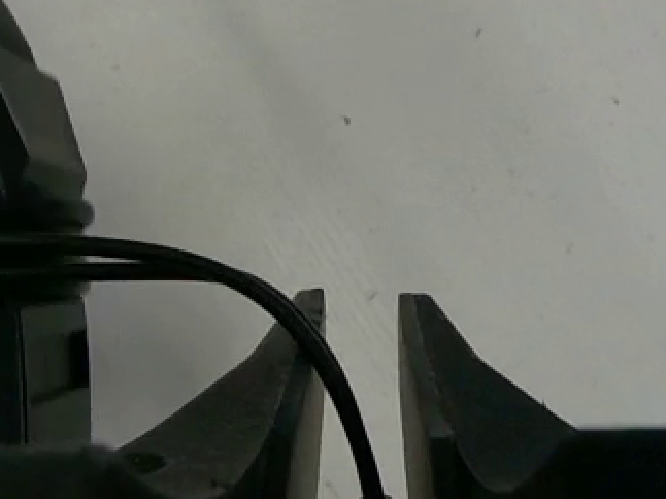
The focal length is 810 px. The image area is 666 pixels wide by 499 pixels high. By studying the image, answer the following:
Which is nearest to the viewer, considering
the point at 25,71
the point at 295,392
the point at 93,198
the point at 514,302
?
the point at 295,392

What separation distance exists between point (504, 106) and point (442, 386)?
0.28m

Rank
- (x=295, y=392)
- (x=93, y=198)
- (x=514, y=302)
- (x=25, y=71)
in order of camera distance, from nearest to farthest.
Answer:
(x=295, y=392)
(x=25, y=71)
(x=93, y=198)
(x=514, y=302)

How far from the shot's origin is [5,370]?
0.12m

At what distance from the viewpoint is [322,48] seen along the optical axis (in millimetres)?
351

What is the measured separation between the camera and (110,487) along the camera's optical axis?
0.04m

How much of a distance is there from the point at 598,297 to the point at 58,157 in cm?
29.4

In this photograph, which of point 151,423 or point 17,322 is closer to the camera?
point 17,322

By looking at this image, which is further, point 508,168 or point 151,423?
point 508,168

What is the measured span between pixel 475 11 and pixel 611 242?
0.403 ft

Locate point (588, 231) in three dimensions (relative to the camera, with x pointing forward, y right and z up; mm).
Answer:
(365, 116, 8)

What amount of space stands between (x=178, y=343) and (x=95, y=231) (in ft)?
0.19

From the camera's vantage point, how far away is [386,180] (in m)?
0.35

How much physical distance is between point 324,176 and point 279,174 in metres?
0.02

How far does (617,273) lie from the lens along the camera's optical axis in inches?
14.42

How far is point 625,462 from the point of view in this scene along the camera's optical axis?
3.4 centimetres

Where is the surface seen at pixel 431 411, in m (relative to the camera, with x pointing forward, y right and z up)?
(0.091, 0.011, -0.018)

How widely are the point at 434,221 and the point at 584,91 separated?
0.10 meters

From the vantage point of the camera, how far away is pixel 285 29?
1.146 ft

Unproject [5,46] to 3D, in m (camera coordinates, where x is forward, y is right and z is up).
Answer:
(0.118, -0.048, 0.030)

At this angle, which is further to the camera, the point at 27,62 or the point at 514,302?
the point at 514,302

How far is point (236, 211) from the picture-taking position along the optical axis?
344mm

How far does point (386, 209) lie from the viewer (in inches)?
13.88
